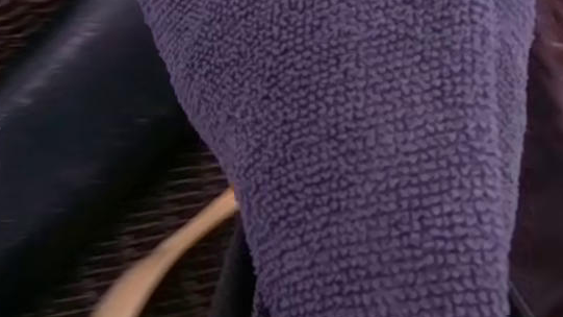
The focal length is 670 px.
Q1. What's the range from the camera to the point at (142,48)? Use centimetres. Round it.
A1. 25 cm

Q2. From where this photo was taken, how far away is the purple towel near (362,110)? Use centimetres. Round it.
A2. 7 cm

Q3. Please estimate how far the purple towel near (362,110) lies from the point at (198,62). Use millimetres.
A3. 28 mm

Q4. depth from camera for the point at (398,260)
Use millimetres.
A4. 63 mm

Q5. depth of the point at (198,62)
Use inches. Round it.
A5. 3 in

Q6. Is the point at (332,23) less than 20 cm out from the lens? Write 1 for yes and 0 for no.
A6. 1

